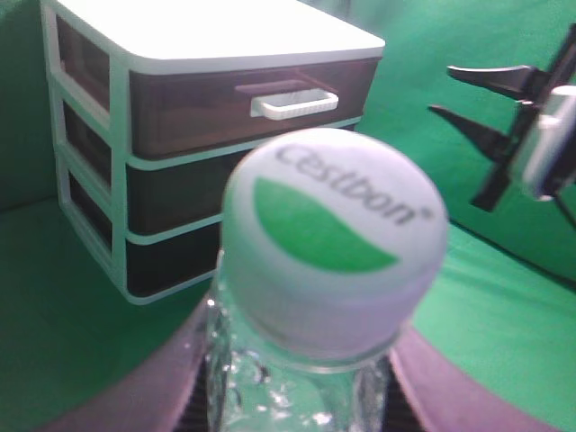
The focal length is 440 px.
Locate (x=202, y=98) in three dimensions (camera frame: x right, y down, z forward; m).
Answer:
(-0.081, -0.096, 0.416)

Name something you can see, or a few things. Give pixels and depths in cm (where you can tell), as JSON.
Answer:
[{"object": "clear water bottle", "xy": [271, 396]}, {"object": "white bar handle", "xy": [296, 103], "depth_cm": 49.2}]

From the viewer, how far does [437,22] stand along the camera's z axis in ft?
2.253

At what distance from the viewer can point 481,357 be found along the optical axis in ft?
1.818

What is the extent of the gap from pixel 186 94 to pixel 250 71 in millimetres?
70

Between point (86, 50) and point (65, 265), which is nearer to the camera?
point (86, 50)

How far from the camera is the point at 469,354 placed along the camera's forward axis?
1.817 feet

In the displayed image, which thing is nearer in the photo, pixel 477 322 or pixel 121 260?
pixel 121 260

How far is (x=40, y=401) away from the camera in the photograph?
0.408 meters

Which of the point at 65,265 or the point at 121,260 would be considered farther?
the point at 65,265

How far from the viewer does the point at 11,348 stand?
443 millimetres

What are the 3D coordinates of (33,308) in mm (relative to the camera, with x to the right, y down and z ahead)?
(-277, 117, 486)

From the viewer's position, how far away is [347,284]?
65mm

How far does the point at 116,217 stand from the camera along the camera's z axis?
0.474 m

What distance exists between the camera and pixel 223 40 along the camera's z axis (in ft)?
1.457

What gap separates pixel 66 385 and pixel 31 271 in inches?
6.47

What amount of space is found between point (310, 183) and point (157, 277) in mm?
482

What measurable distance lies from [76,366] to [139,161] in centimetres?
21.4
